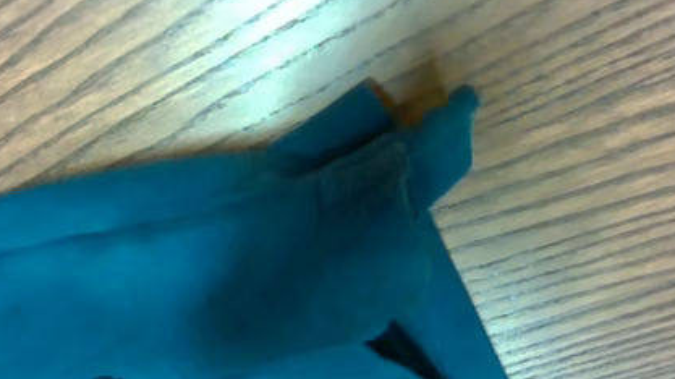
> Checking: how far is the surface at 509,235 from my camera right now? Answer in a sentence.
The surface at 509,235 has a depth from the camera of 19.0 cm.
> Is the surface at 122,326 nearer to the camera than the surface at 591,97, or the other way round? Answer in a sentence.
Looking at the surface at 591,97 and the surface at 122,326, what sits nearer the lens is the surface at 591,97.
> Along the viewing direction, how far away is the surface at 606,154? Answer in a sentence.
The camera sees the surface at 606,154 at a depth of 17.9 cm.
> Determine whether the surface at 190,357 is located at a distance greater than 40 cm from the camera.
No
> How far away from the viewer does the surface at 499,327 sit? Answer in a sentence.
Seen from the camera, the surface at 499,327 lies at a depth of 20.2 cm.
